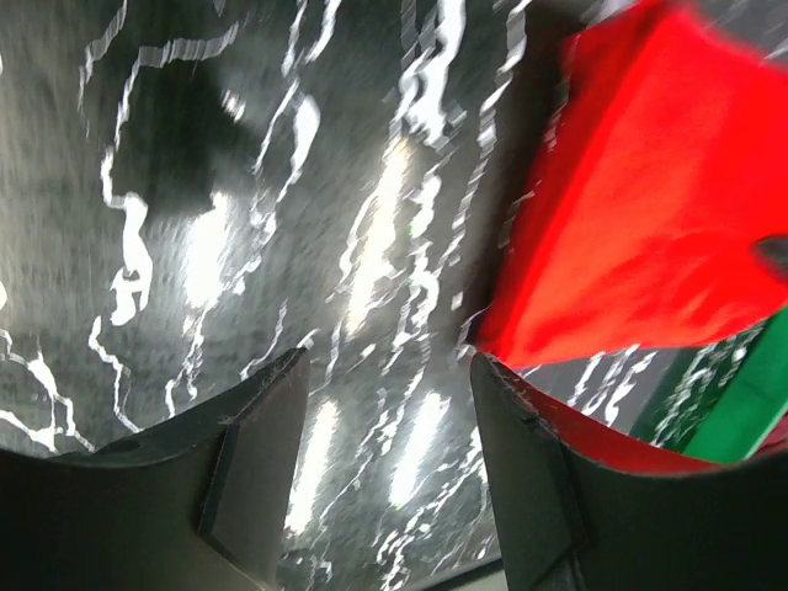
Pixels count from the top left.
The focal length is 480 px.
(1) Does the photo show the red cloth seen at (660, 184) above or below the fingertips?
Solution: The red cloth seen at (660, 184) appears above the fingertips in the photo.
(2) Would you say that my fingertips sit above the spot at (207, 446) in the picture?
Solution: Yes.
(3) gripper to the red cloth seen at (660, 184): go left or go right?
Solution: Looks like right.
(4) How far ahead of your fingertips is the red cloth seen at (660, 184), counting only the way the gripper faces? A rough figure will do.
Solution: Around 0.14 meters to go.
